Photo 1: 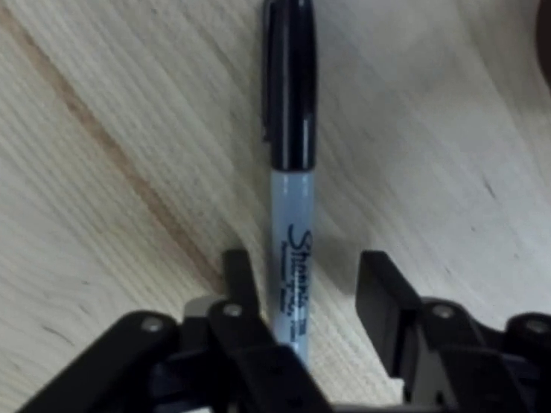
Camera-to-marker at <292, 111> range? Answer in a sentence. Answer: The camera is separated from the marker at <292, 111> by 5.9 in.
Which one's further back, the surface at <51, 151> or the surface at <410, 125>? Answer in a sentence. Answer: When the surface at <51, 151> and the surface at <410, 125> are compared by camera distance, the farther is the surface at <410, 125>.
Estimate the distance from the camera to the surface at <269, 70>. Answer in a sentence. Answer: The estimated depth of the surface at <269, 70> from the camera is 6.0 in.
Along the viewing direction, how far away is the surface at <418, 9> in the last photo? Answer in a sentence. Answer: The range from the camera to the surface at <418, 9> in the last photo is 6.4 in.
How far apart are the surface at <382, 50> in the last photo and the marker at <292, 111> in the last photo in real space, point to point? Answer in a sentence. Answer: distance from the surface at <382, 50> in the last photo to the marker at <292, 111> in the last photo is roughly 1.3 in
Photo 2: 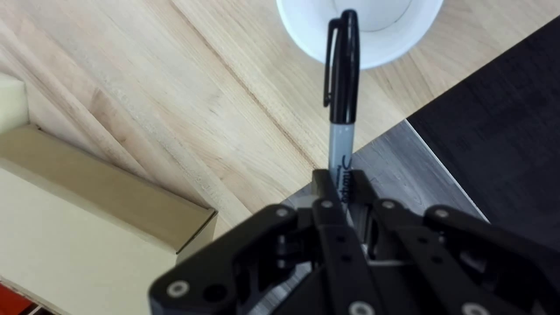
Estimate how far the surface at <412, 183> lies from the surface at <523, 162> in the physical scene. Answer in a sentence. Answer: The straight-line distance between the surface at <523, 162> and the surface at <412, 183> is 13.9 in.
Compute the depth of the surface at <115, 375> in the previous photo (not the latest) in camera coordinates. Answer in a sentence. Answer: The photo places the surface at <115, 375> in the previous photo (not the latest) at a depth of 3.9 in.
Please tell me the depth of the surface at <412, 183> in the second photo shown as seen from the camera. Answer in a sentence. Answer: Seen from the camera, the surface at <412, 183> in the second photo shown lies at a depth of 48.3 in.
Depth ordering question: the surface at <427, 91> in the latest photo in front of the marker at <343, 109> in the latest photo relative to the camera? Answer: No
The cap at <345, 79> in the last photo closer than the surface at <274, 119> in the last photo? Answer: Yes
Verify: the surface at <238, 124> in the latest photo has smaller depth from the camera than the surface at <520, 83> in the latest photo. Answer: Yes
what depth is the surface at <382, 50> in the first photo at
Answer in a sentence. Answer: The scene depth at the surface at <382, 50> in the first photo is 6.4 in.
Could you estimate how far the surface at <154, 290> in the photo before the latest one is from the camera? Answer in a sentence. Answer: From where the picture was taken, the surface at <154, 290> in the photo before the latest one is about 6.6 in away.
